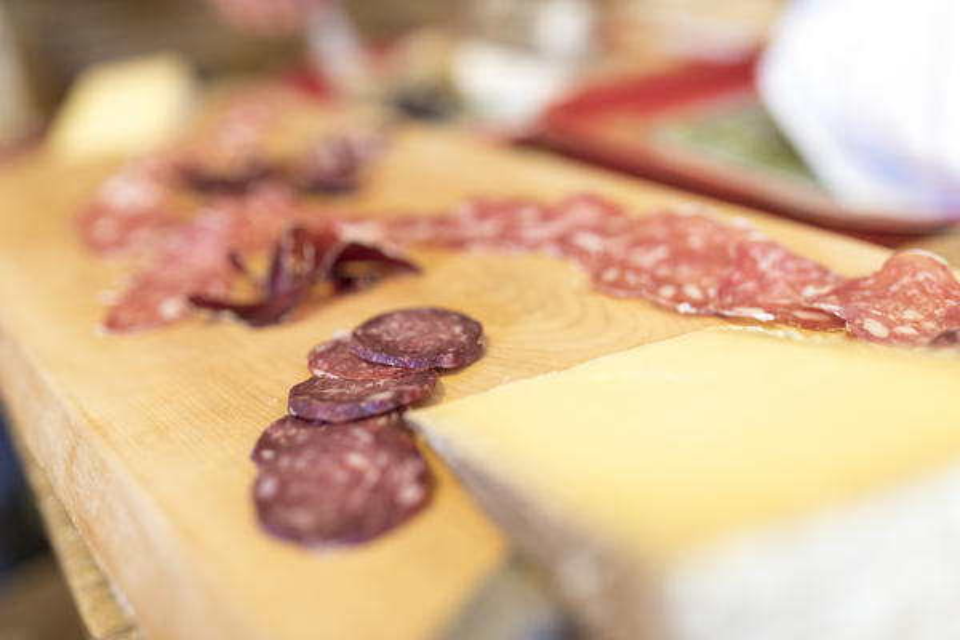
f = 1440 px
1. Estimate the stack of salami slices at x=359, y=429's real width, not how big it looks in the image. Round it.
5cm
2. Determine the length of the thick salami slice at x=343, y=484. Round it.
5cm
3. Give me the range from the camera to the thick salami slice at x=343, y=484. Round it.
37cm
